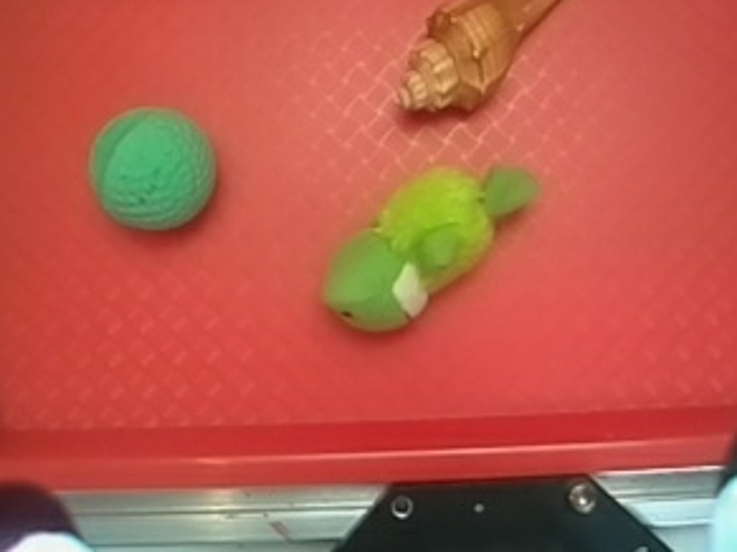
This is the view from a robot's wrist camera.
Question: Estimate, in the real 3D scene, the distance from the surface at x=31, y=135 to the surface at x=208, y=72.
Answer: 67 millimetres.

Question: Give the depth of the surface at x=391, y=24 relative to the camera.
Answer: 296 millimetres.

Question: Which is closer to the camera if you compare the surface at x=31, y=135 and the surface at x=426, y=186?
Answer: The surface at x=426, y=186.

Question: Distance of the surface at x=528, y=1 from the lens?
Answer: 281 millimetres.

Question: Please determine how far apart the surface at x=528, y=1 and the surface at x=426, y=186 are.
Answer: 79 millimetres.

